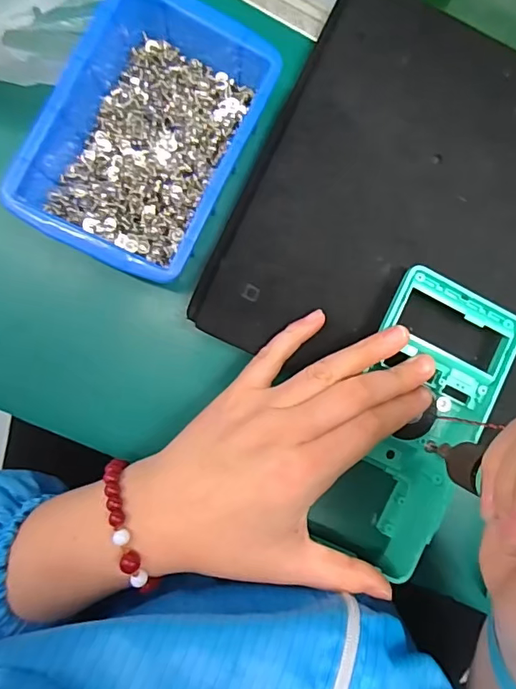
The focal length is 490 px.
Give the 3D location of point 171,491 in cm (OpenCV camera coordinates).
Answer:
(-4.3, 7.4, 26.0)

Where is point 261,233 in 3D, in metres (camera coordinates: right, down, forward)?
(0.003, -0.067, 0.295)

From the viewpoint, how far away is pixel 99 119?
0.297 m

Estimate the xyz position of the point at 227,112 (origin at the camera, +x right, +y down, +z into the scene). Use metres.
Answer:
(-0.018, -0.144, 0.301)

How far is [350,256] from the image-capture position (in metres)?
0.297

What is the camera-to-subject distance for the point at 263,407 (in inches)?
10.57

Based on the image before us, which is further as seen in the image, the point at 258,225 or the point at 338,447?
the point at 258,225

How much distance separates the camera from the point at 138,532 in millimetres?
254

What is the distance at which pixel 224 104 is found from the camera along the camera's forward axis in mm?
300

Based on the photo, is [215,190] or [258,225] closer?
[215,190]

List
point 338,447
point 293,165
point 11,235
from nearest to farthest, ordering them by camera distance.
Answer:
point 338,447
point 293,165
point 11,235

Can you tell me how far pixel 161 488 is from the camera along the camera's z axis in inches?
10.33

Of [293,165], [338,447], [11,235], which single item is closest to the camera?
[338,447]

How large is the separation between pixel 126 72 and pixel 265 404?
0.213 meters

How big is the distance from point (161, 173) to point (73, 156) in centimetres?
5.0

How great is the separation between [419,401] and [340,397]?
0.178 feet

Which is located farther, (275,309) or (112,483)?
(275,309)

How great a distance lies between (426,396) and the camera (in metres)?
0.282

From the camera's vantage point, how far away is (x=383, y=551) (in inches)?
12.70

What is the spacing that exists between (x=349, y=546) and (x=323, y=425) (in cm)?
12.3

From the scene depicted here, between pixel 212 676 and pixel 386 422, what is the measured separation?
0.137 metres

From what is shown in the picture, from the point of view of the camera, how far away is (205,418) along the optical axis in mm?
281

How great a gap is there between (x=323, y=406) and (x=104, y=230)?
160mm
